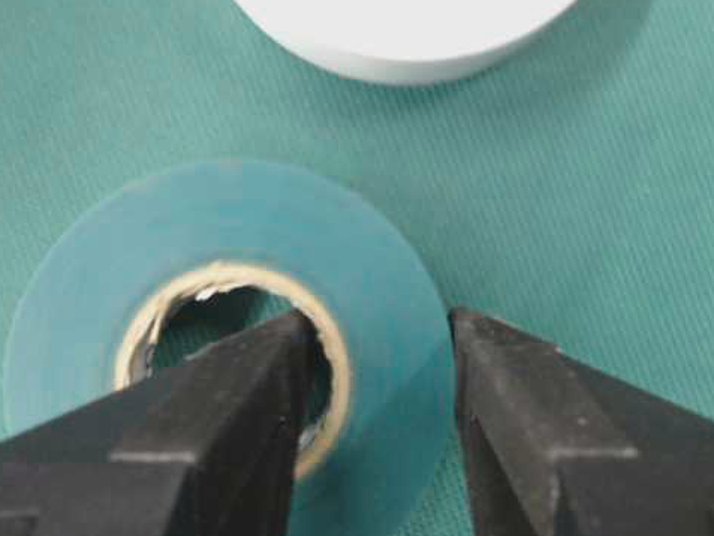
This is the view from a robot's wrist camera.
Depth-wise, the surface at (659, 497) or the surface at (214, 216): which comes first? the surface at (659, 497)
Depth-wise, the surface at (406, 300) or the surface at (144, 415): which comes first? the surface at (144, 415)
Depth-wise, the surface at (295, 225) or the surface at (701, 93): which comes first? the surface at (295, 225)
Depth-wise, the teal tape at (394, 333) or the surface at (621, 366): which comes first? the teal tape at (394, 333)
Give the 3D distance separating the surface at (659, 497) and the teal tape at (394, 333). 7.2 cm
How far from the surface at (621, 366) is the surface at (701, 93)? 5.3 cm
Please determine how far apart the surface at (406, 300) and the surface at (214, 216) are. 3.2 cm
